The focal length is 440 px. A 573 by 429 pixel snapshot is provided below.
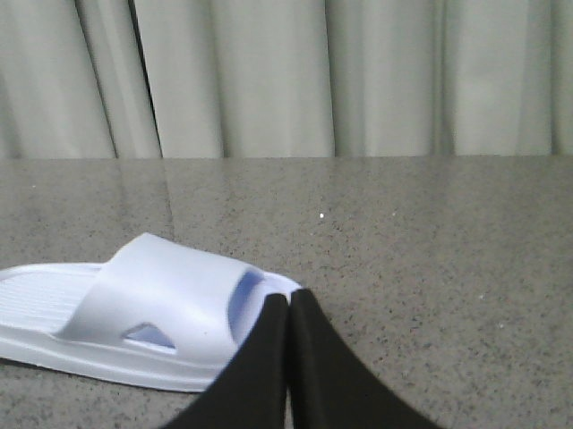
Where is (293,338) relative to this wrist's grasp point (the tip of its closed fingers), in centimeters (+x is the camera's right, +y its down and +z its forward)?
(0.0, -0.5, -2.8)

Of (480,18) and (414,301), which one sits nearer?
(414,301)

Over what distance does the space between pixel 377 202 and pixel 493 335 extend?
0.722 ft

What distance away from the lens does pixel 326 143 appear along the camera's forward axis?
0.636 metres

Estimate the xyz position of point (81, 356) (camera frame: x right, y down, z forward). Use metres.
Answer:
(-0.121, 0.088, 0.258)

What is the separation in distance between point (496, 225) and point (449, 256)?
8.1 cm

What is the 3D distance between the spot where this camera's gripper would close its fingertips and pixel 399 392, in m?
0.153

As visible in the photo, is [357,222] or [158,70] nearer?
[357,222]

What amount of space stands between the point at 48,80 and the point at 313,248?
20.17 inches

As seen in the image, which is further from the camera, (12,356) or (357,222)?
(357,222)

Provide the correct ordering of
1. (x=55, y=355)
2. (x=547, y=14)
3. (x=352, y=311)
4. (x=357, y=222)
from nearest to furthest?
1. (x=55, y=355)
2. (x=352, y=311)
3. (x=357, y=222)
4. (x=547, y=14)

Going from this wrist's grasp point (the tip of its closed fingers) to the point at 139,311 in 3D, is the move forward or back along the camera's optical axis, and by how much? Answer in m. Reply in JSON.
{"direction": "forward", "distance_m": 0.127}

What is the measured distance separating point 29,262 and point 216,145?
1.076 feet

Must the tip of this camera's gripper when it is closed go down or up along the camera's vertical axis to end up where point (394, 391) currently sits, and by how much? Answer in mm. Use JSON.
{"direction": "down", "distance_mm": 70}

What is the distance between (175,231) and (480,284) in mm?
279

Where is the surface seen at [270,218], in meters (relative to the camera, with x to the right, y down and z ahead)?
(-0.020, 0.014, 0.454)

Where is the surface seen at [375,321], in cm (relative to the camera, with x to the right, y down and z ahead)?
(5.7, 7.8, 29.4)

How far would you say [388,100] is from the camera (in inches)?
23.67

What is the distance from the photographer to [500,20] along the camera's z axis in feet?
1.819

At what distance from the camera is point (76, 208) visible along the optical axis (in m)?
0.502

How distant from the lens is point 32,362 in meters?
0.265

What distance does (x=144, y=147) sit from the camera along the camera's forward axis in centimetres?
67.3

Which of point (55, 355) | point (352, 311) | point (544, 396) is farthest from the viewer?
point (352, 311)

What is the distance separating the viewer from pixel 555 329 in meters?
0.279

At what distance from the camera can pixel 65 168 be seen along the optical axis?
64.6 centimetres

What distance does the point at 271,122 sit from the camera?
2.124ft

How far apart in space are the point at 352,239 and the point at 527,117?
1.154ft
